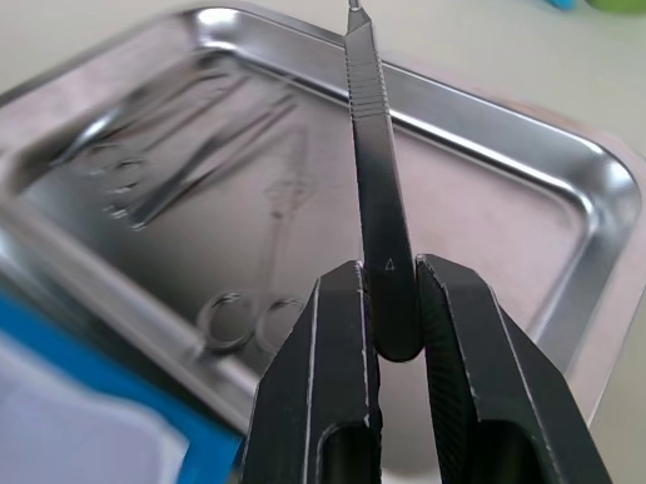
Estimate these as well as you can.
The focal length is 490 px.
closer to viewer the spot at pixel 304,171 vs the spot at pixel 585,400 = spot at pixel 585,400
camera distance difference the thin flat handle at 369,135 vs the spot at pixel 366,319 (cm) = 4.5
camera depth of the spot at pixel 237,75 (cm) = 29.7
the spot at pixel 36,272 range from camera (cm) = 19.2
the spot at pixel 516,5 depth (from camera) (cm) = 35.3
